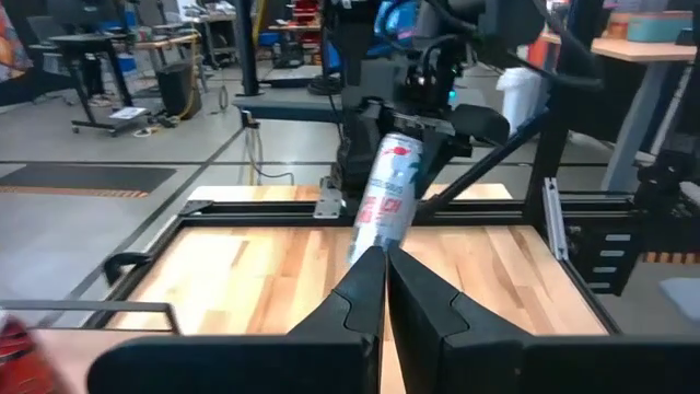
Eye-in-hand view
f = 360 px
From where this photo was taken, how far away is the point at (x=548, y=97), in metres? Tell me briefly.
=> Maybe 0.59 metres.
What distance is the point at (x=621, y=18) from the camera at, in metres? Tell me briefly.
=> Looks like 2.13 metres.
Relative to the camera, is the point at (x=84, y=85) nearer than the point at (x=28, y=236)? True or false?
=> false
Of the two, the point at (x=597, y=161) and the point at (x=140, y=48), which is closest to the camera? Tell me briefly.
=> Should be the point at (x=597, y=161).
